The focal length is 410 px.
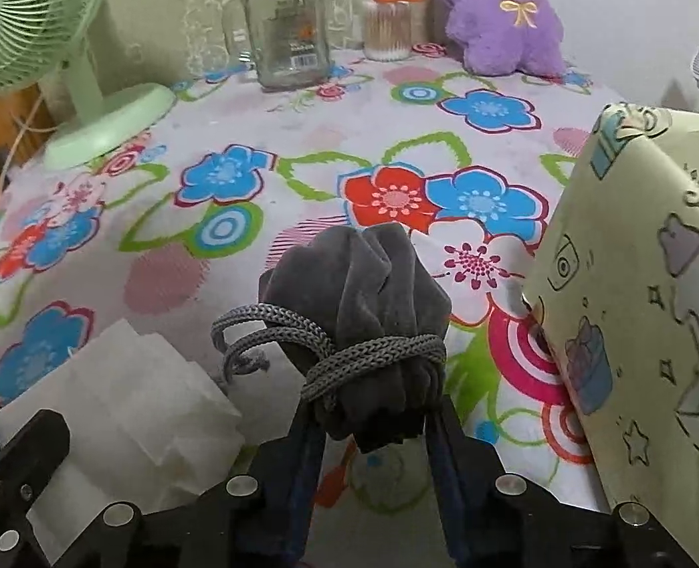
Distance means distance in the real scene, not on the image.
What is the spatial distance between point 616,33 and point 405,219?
57.2 cm

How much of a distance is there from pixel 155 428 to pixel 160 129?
0.336m

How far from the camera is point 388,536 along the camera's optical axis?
114 millimetres

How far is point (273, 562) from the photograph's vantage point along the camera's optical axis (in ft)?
0.200

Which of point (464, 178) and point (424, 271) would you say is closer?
point (424, 271)

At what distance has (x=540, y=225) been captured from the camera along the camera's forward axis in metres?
0.205

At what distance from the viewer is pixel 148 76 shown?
45.9cm

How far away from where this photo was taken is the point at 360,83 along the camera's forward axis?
0.369 meters

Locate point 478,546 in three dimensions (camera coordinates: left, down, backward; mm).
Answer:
(-22, 46, -60)

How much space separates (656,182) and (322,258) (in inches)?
3.35

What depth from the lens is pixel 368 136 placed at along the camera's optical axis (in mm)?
289

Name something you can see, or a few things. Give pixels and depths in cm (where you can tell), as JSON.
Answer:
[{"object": "plush", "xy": [495, 6], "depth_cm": 33.1}, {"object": "white pouch", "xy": [131, 414], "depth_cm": 12.5}, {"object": "grey pouch", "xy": [365, 300], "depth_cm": 10.2}, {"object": "fan", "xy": [17, 6]}, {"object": "jar", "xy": [288, 39], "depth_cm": 33.3}]

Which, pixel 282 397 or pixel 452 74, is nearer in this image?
pixel 282 397

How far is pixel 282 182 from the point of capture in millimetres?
255

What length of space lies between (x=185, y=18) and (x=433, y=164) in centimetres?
40.4

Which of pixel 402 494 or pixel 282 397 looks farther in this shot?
pixel 282 397

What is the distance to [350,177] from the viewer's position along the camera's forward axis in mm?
252

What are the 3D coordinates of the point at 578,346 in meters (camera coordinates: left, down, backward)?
(-0.074, 0.020, -0.119)
